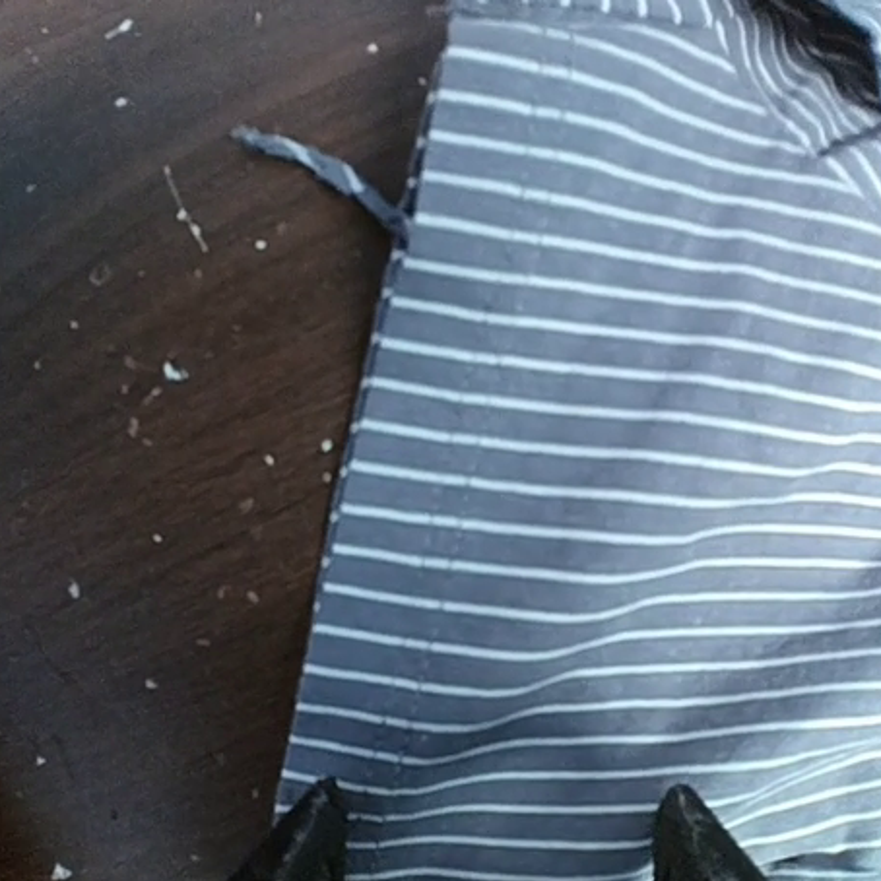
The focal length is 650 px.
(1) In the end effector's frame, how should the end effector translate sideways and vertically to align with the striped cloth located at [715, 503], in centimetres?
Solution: 3.7 right, 3.8 up
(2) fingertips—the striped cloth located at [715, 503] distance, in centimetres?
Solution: 6.4
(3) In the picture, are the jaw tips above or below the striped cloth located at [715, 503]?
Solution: below
